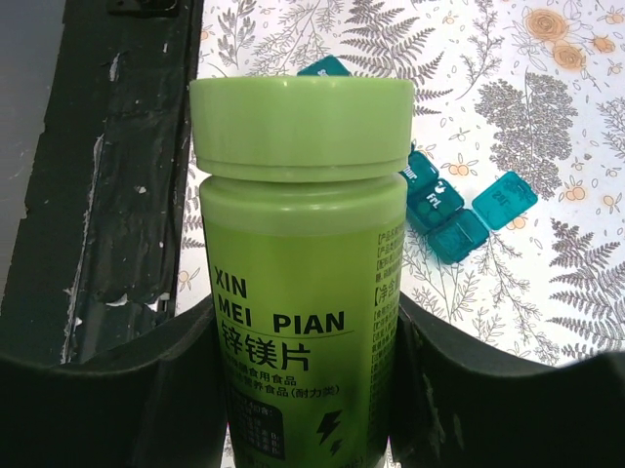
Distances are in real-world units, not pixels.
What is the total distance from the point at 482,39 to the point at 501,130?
0.330ft

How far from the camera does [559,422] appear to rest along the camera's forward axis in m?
0.044

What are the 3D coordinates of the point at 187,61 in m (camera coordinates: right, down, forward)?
(-0.117, -0.165, 0.357)

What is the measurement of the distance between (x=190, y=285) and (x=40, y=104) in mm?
223

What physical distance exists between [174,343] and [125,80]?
1.131 ft

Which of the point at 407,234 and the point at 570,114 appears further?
the point at 570,114

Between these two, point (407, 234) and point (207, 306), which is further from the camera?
point (407, 234)

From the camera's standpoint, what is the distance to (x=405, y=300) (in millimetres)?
118

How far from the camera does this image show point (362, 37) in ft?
1.190

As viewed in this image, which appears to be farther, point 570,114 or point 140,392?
point 570,114

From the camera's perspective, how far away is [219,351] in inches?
4.17

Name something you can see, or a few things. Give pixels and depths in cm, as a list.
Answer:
- green jar (303, 244): 7.3 cm
- containers (449, 210): 28.2 cm

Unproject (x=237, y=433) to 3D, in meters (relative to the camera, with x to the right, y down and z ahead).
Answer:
(-0.020, 0.053, 0.103)

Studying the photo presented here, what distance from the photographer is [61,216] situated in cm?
30.7

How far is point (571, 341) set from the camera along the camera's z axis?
0.276 metres

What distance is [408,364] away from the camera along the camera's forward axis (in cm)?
9.6

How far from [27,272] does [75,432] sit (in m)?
0.308

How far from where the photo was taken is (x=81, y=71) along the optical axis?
1.154 feet
